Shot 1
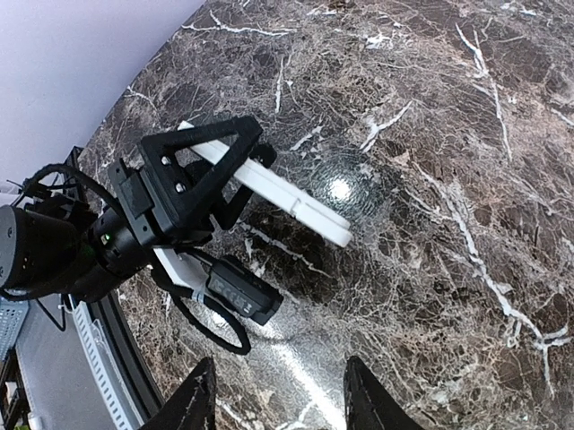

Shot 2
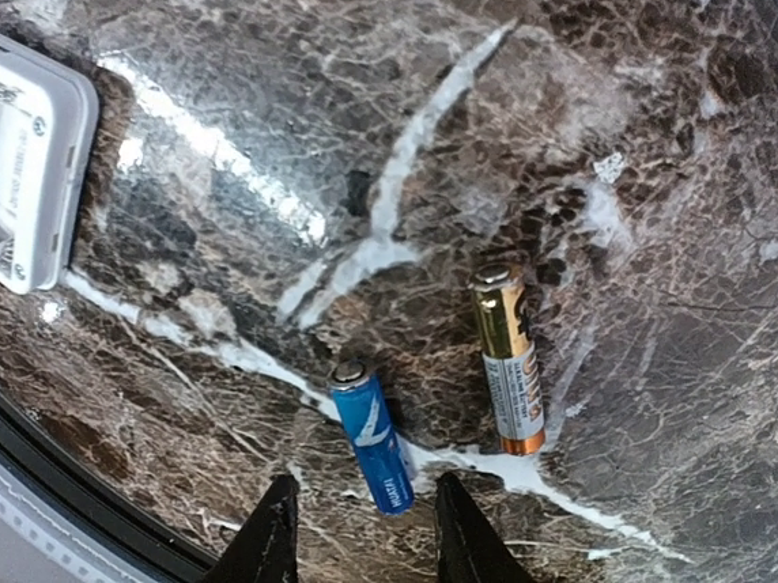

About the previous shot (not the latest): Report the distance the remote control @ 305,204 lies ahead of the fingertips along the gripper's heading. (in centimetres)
About 10.9 cm, forward only.
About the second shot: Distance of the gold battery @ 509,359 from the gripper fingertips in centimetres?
About 4.4 cm.
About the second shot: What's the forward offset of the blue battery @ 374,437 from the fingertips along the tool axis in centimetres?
0.8 cm along the approach axis.
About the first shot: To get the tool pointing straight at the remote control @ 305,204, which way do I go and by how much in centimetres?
Move 1.5 cm right and 1.3 cm up to align with the remote control @ 305,204.
